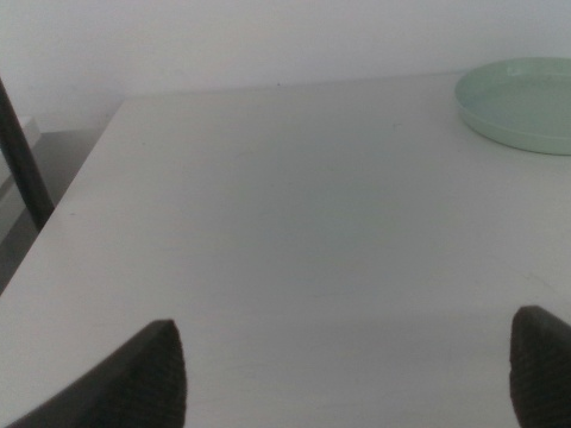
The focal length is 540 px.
gripper advance to level with the dark pole ... 272 millimeters.
the dark pole lateral offset from the jaws ... 231 millimeters left.
the dark pole vertical displacement from end effector boresight, wrist camera ... 4 millimeters up.
